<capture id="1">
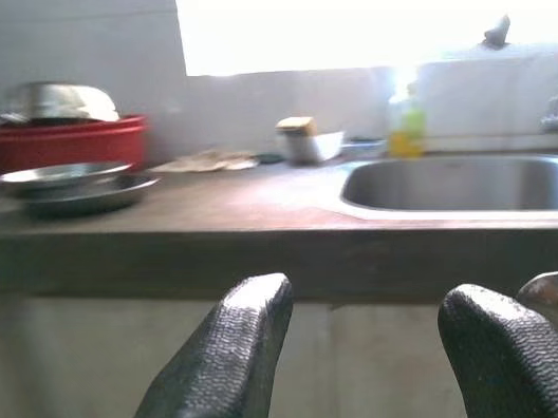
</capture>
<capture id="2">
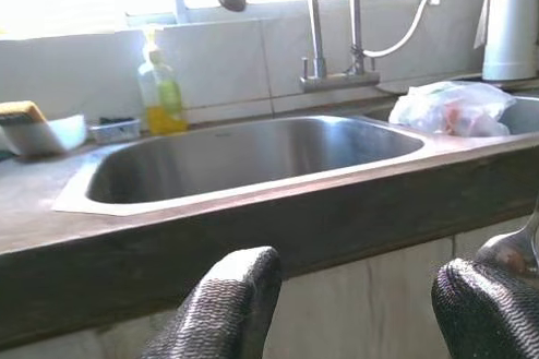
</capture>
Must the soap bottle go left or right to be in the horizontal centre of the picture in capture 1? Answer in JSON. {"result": "left"}
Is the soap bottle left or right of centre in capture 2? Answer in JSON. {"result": "left"}
